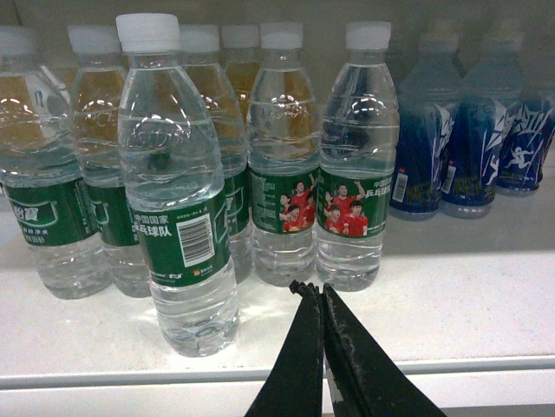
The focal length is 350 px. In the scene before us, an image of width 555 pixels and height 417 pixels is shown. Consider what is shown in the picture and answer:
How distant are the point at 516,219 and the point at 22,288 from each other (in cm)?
57.3

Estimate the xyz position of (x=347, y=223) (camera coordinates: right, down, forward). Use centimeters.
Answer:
(5.1, 0.7, 28.6)

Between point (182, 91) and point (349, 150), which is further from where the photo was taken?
point (349, 150)

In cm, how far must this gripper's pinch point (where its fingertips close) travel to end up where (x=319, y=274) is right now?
23.7

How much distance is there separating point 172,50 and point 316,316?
16.5 cm

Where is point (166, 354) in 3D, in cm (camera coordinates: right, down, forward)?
(-9.3, 10.8, 26.5)

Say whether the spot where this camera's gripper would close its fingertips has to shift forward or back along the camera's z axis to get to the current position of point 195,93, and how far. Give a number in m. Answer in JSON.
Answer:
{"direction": "forward", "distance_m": 0.098}

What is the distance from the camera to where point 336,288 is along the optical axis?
1.070 ft

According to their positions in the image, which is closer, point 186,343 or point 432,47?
point 186,343

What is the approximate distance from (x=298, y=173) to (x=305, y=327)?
20.7 centimetres

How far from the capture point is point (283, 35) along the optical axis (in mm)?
243

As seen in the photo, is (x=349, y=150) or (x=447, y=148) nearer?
(x=349, y=150)

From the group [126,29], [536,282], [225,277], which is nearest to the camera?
[126,29]

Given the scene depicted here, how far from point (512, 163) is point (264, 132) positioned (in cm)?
40.4

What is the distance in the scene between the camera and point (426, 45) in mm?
371

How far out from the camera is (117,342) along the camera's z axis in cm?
27.4

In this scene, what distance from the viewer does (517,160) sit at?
1.577 feet

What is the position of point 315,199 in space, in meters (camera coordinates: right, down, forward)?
(0.026, -0.014, 0.302)

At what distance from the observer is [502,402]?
0.24m

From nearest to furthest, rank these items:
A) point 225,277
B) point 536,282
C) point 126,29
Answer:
point 126,29, point 225,277, point 536,282

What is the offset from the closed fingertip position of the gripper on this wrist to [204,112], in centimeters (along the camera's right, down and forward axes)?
(-5.7, -8.4, 10.2)

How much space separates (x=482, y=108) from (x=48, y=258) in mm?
465

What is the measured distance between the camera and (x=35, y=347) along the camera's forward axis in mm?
271

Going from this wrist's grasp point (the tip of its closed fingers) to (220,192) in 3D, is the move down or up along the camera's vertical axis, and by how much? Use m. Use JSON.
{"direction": "up", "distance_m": 0.037}

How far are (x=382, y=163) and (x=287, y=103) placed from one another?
8.6 cm

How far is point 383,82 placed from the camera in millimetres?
255

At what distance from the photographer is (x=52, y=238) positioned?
0.927 feet
